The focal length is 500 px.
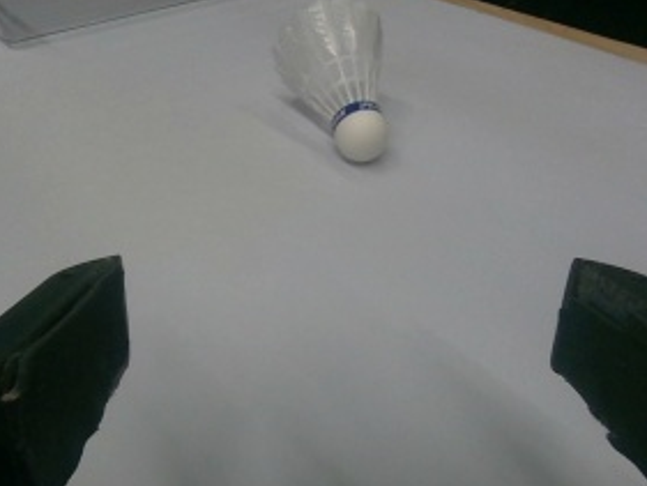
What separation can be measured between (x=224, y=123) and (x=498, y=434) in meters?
0.202

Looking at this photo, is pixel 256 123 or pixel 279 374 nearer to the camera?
pixel 279 374

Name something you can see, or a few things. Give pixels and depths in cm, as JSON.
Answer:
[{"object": "shuttlecock", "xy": [337, 74], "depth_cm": 24.9}]

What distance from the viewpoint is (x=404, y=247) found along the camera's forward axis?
0.208 m

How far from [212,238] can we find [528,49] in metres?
0.301

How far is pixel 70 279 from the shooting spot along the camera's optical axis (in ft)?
0.251

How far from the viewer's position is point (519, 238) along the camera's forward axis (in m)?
0.217

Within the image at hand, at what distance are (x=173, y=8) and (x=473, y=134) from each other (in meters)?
0.271

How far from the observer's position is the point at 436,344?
172 millimetres

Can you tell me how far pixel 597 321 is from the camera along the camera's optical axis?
0.081 m

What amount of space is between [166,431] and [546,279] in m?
0.149

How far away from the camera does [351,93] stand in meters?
0.245

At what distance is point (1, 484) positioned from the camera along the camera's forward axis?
5.9 centimetres

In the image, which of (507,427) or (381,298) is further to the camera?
(381,298)

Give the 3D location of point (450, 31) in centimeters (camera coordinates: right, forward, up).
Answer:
(9.8, 40.0, 16.5)

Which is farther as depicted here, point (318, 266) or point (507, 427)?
point (318, 266)

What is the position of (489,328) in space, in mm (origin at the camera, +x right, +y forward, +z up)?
(58, 180, -30)

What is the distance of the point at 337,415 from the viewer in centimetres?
15.0
